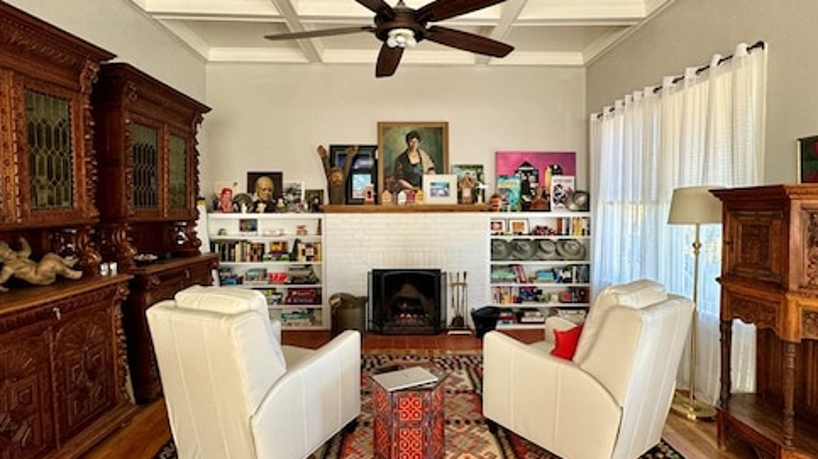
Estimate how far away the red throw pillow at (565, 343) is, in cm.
268.4
